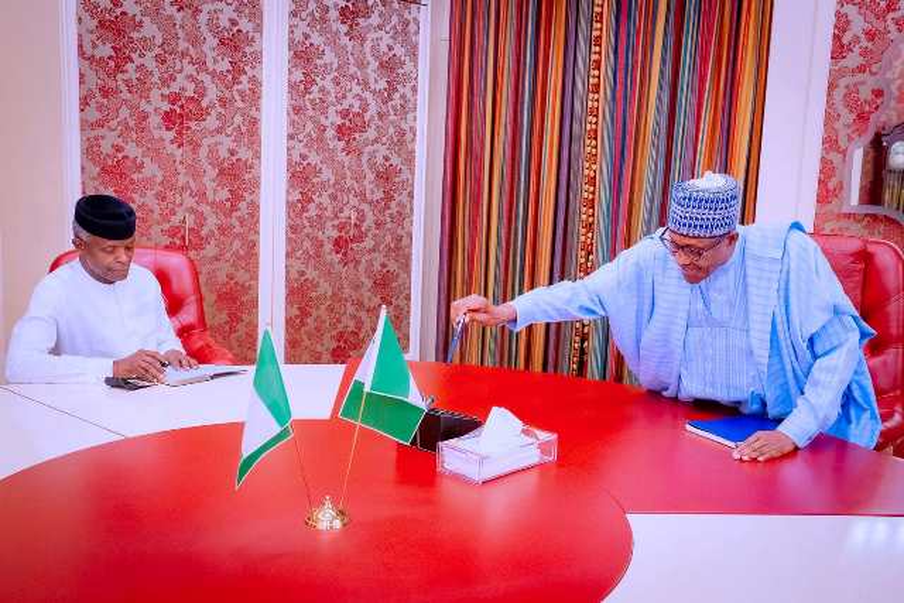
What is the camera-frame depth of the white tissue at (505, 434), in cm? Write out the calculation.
Edge pixels: (498, 406), (498, 454)
Real span across the line of sight ≈ 9.5 cm
Apparent span = 454 - 406 = 48 px
Focal length ≈ 800 px
Distance = focal length × real span / apparent span = 800 × 9.5 / 48 = 158.3 cm
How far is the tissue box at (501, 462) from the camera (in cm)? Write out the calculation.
Edge pixels: (439, 469), (555, 434)
Real span across the line of sight ≈ 23.9 cm
Apparent span = √((555 - 439)² + (469 - 434)²) = 121 px
Distance = focal length × real span / apparent span = 800 × 23.9 / 121 = 158.0 cm
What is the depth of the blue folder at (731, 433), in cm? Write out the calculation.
Edge pixels: (689, 431), (777, 421)
Real span across the line of sight ≈ 21.1 cm
Apparent span = √((777 - 689)² + (431 - 421)²) = 89 px
Distance = focal length × real span / apparent span = 800 × 21.1 / 89 = 189.7 cm
